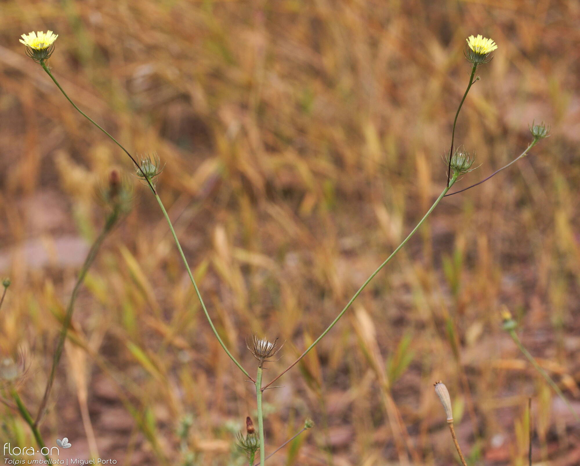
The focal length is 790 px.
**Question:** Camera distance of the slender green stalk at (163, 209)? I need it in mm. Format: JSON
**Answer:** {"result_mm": 283}

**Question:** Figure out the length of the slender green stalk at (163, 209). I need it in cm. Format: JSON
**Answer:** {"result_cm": 14}

